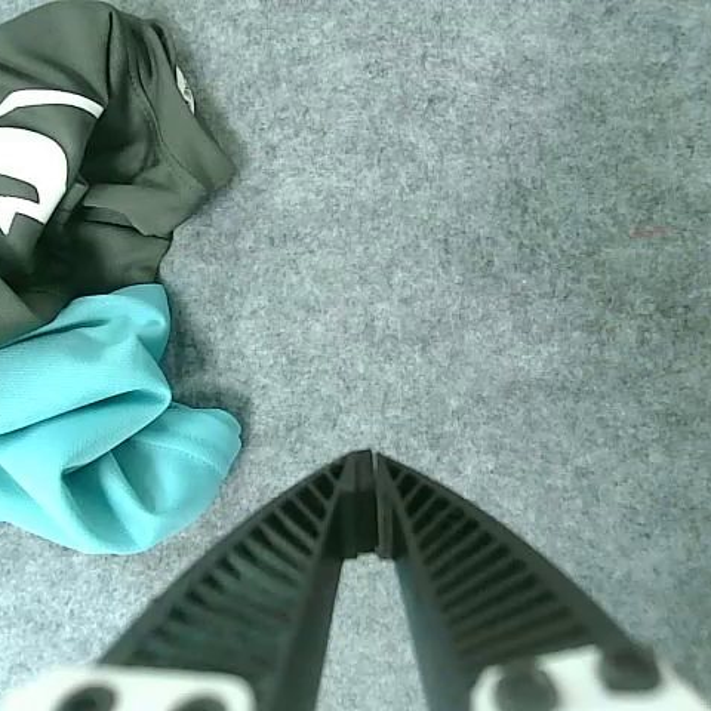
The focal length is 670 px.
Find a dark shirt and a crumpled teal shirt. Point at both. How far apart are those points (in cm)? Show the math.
Dark shirt: pixel (48, 162), depth ≈ 24.4 cm
Crumpled teal shirt: pixel (77, 431), depth ≈ 23.9 cm
Offset across the image ≈ 9.8 cm
Depth offset = 24.4 - 23.9 = 0.5 cm
Straight-line distance = √(offset across the image² + depth offset²) = √(9.8² + 0.5²) = 9.8 cm
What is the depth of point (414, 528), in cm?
10.9
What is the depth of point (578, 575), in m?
0.267
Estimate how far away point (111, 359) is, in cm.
24.7
